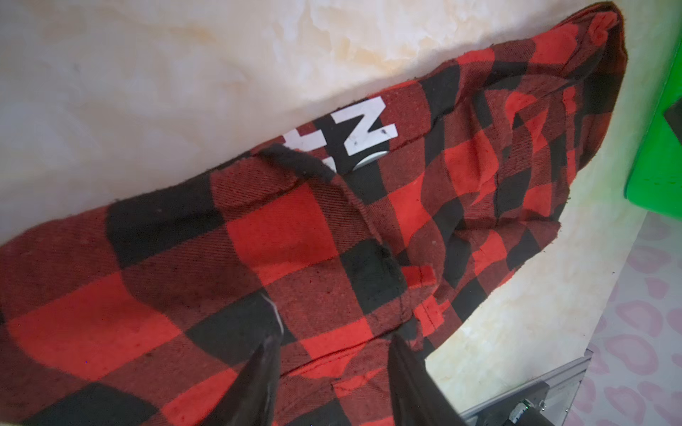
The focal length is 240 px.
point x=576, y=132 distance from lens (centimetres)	25
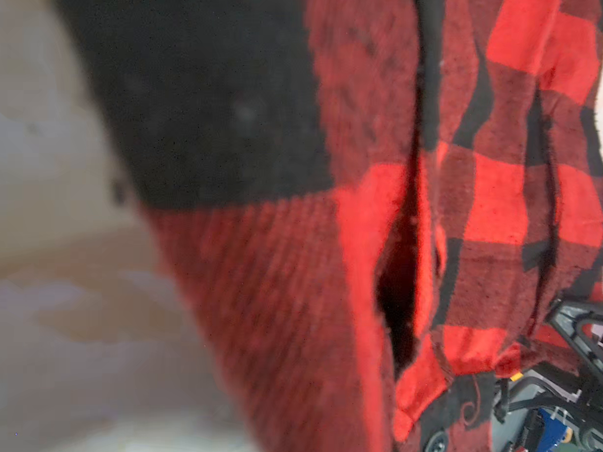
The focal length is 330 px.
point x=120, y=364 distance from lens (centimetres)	9
